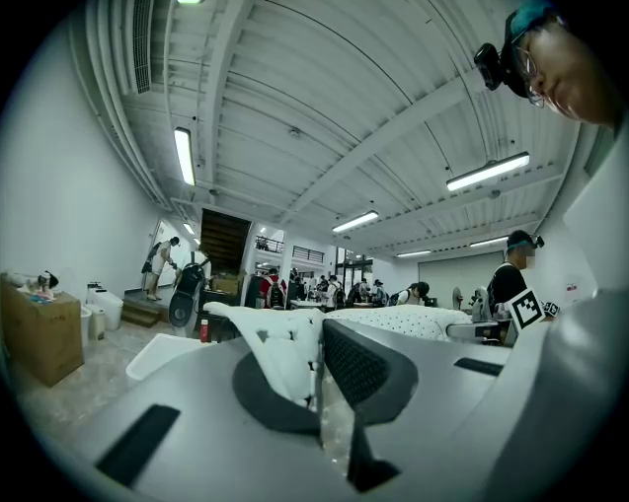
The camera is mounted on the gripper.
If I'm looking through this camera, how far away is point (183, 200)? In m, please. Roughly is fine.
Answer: Point (183, 200) sits about 2.5 meters away.
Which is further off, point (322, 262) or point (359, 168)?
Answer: Probably point (322, 262).
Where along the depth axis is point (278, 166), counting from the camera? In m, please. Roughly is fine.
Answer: I'd estimate 2.0 meters.
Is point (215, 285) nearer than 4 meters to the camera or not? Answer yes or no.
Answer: yes
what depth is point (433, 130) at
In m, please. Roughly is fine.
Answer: It's 1.1 meters away.
